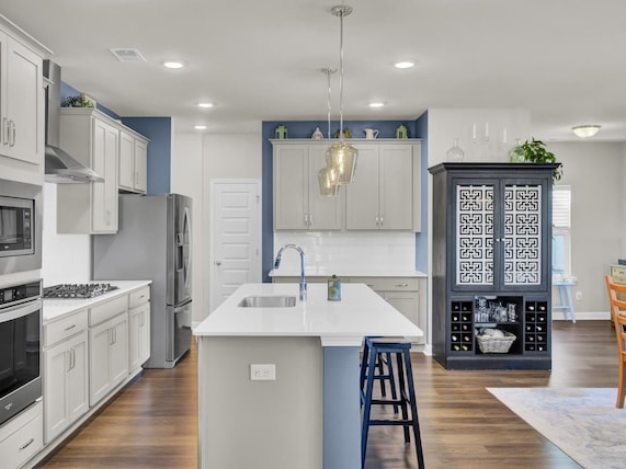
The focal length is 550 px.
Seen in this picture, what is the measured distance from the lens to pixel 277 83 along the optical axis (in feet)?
16.0

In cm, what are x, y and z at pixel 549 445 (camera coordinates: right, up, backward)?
(149, -133, -347)

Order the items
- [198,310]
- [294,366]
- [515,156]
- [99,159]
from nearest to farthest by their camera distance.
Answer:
[294,366] < [99,159] < [515,156] < [198,310]

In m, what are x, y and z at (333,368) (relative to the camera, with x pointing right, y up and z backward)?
(0.10, -0.67, -2.75)

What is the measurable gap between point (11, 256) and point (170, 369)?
2953 mm

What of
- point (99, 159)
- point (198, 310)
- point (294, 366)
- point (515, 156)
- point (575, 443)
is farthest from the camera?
point (198, 310)

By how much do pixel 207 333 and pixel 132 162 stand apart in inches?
136

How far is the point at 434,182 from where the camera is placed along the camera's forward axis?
19.4 ft

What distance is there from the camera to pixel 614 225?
8154 millimetres

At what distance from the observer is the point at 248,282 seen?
7.36 meters

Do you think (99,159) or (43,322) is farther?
(99,159)

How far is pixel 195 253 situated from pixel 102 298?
10.9 ft

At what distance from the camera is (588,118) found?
6.44 metres

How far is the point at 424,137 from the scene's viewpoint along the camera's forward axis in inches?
240

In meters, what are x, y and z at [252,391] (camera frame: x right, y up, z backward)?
(-0.31, -0.80, -2.78)

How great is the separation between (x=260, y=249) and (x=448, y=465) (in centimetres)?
461

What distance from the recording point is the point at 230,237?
7363 mm

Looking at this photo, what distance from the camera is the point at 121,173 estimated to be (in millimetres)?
5277

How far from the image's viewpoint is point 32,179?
2.92 metres

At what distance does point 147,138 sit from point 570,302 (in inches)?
246

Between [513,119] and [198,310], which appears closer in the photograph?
[513,119]

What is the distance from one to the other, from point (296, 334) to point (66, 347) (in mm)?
1692

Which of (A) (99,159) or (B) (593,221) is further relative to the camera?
(B) (593,221)
